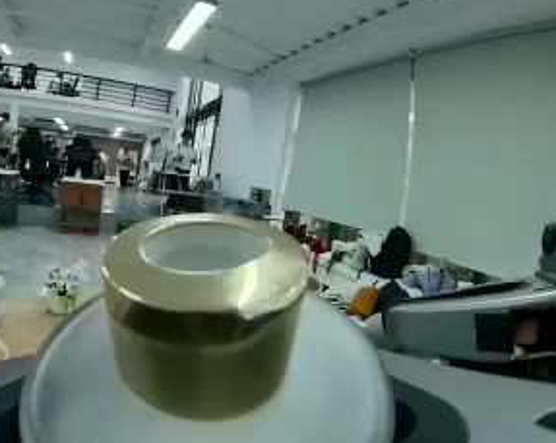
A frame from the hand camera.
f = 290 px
Okay, point column 367, row 215 versus point column 165, row 60: which one's closer to the camera?
I'd say point column 367, row 215.

Okay, point column 95, row 231 versus point column 28, row 250: which one's closer to the camera?
I'd say point column 28, row 250.

Not the pixel distance, the real one: how far is point column 28, row 250 from point column 165, row 60?
325 centimeters or so.

When you look at this photo, can you tell me which of the two, point column 312, row 200 or point column 320, row 57, is positioned farther away from the camera that took it?
Probably point column 312, row 200.

what is distance of point column 322, row 49 to the camera
Its depth is about 317 centimeters.

Could you tell me how far apart point column 320, row 57 and point column 322, row 49 really are?
10 centimeters

